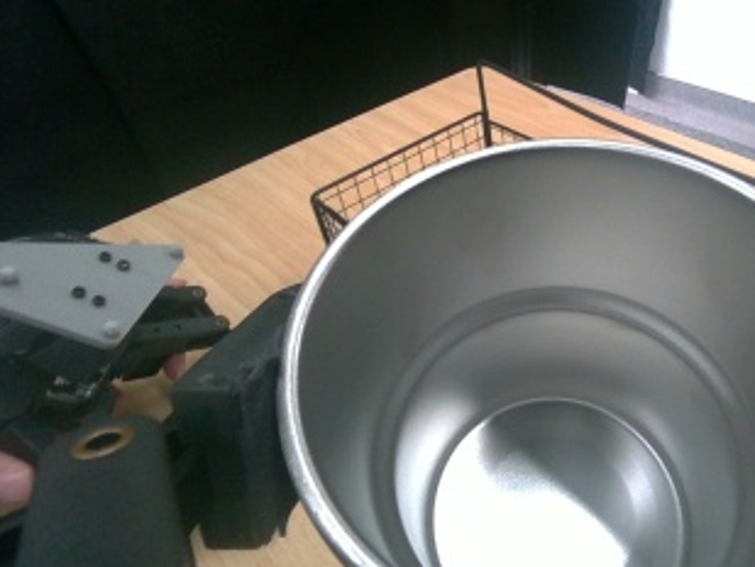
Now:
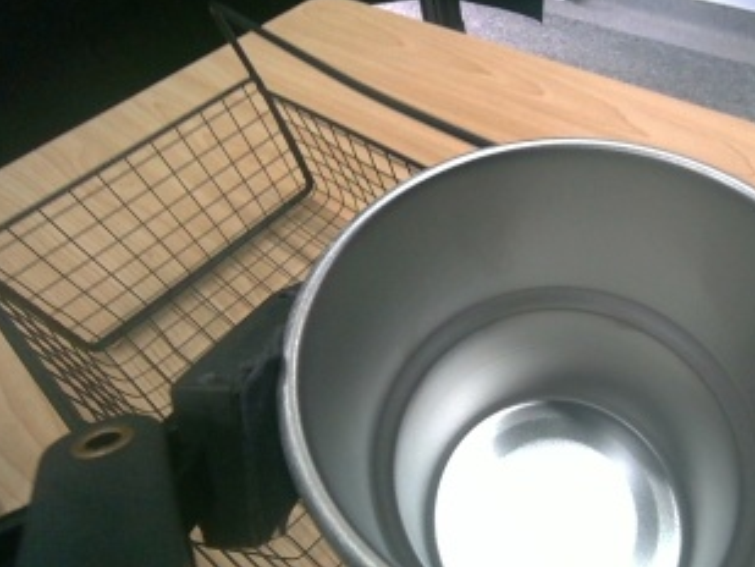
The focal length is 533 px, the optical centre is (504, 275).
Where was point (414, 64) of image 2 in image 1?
[559, 123]
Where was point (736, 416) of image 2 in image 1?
moved
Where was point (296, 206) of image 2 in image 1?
hidden
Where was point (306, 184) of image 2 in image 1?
hidden
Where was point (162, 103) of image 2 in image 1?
[364, 131]
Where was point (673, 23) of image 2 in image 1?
[737, 123]
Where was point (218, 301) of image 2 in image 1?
hidden
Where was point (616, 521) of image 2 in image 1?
out of view
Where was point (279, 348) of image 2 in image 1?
on the gripper
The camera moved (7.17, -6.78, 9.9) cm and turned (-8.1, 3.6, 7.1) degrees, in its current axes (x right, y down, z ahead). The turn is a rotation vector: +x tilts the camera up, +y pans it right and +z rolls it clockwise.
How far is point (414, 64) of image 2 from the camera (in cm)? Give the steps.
In image 1: (559, 123)
Lens distortion: small
Without the rotation = (559, 123) rotated by (8.1, -3.6, -7.1) degrees = (502, 34)
Parallax in x = 502 - 414 = 88 px
Pixels from centre = 502 - 504 = -2 px
Depth = (focal length * move right - pixels from centre * move ahead) / parallax = (533 * 7.17 - (-2) * 9.9) / 88 = (3821.61 - (-19.8)) / 88 = 3841.41 / 88 = 43.7 cm
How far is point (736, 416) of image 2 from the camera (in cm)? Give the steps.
In image 1: it moved, so can't triangulate
Depth by eye ≈ 9.3 cm
